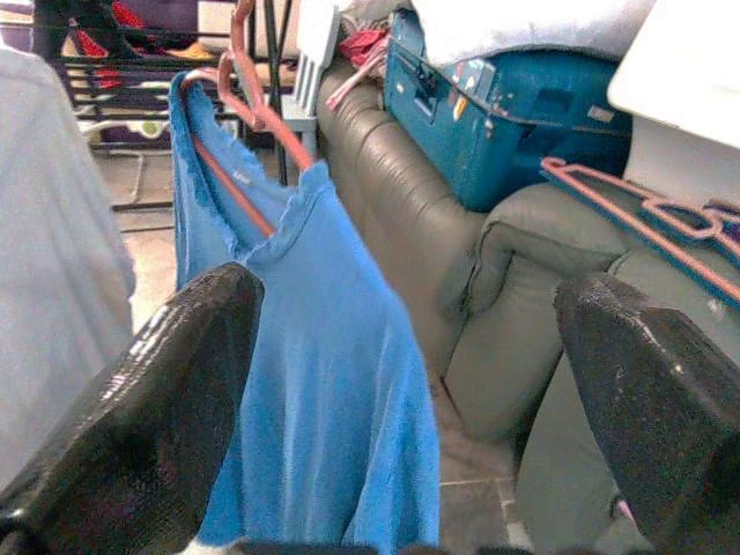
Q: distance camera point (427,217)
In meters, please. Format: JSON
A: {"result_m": 0.925}
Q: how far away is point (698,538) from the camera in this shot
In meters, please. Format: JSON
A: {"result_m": 0.066}
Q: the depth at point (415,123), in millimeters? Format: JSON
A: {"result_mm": 1045}
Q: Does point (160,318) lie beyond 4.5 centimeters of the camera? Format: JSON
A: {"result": true}
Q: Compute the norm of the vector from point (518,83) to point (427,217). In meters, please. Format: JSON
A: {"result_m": 0.301}
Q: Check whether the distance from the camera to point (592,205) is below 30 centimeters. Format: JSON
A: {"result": false}
